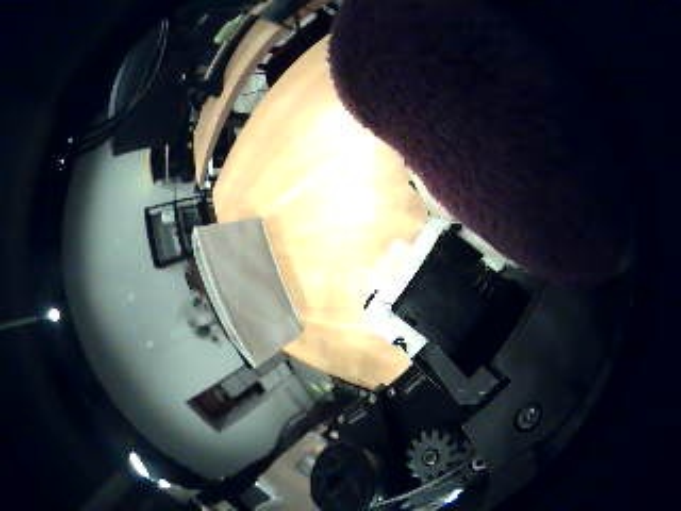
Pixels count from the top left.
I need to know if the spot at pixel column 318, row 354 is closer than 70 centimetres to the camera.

yes

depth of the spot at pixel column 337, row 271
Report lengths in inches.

10.6 inches

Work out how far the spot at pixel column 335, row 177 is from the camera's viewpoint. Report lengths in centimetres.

21.8 centimetres

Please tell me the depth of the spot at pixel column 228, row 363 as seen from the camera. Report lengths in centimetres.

187.9 centimetres

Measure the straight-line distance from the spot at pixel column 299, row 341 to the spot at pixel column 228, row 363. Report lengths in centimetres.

264.4 centimetres

